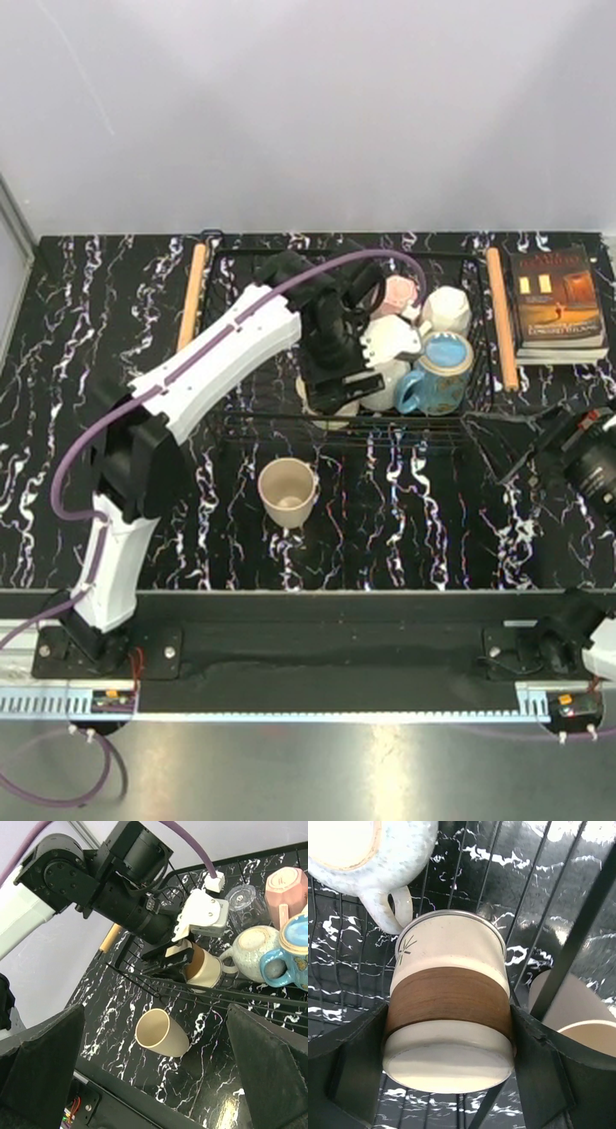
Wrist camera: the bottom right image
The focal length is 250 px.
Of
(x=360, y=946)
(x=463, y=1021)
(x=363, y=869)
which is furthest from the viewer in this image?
(x=360, y=946)

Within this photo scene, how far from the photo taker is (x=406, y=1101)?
17.50 inches

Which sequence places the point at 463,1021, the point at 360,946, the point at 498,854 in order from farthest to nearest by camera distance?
the point at 360,946 → the point at 498,854 → the point at 463,1021

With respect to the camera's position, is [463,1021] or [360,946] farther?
[360,946]

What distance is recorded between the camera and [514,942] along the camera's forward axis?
10.95 inches

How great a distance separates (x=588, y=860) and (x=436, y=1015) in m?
0.217

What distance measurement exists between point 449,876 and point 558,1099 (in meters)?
0.220

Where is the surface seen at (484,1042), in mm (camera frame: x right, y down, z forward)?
(10, 28, 105)

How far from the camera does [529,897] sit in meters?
0.252

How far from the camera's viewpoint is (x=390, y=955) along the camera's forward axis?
29.2 cm

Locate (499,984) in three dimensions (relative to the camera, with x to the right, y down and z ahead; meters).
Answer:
(0.020, 0.005, 0.133)

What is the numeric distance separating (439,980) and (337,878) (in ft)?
0.308

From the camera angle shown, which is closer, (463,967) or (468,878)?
(463,967)

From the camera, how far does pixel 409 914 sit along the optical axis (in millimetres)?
225

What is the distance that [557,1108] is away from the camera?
7.7 cm

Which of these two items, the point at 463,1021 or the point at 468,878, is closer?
the point at 463,1021

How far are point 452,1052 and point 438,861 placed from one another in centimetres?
19.4

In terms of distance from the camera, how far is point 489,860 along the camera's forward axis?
0.236 m

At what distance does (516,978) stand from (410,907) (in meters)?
0.150

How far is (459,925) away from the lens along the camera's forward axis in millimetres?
145

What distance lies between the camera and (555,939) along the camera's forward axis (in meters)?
0.274

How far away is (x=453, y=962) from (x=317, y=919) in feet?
0.731

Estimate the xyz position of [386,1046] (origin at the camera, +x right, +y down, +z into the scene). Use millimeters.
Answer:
(-35, 34, 115)
